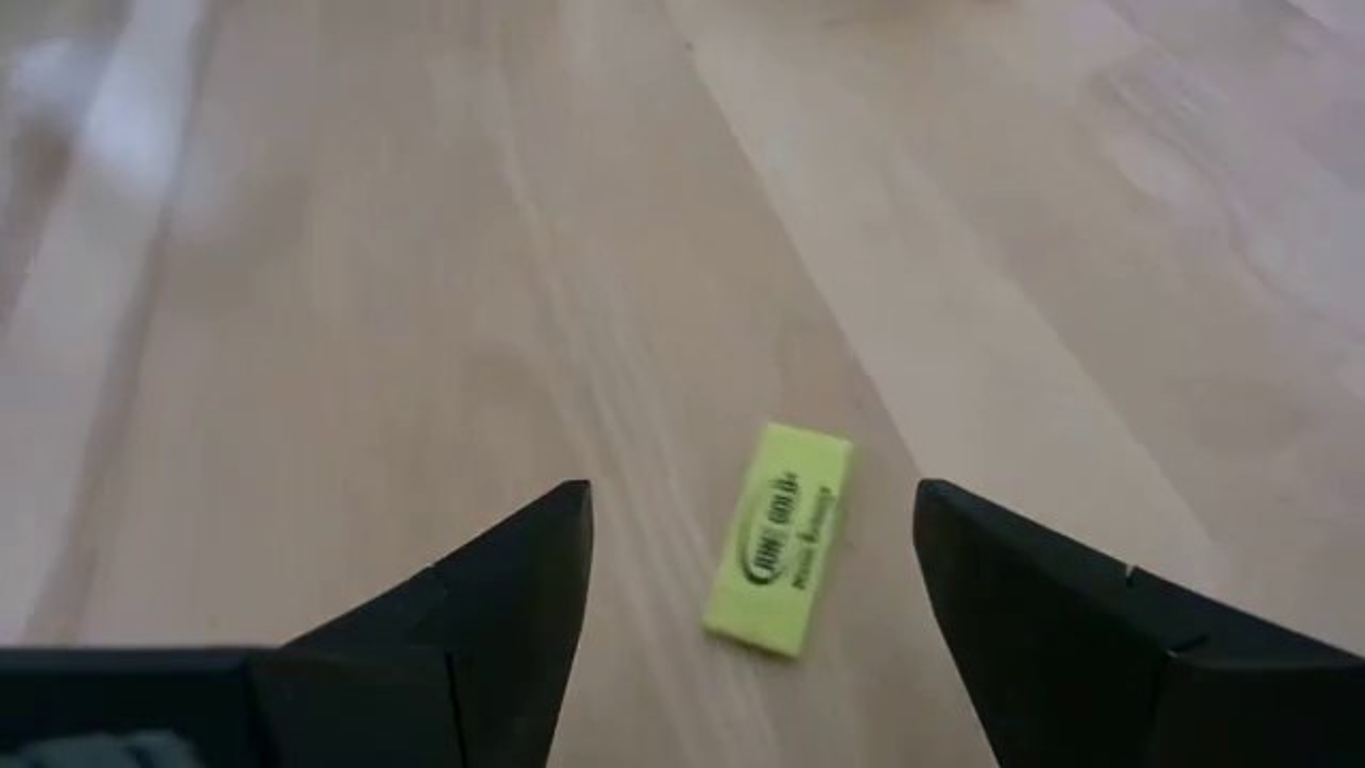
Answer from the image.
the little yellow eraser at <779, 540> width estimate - 20 mm
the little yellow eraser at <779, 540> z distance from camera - 139 mm
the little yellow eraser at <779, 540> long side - 48 mm
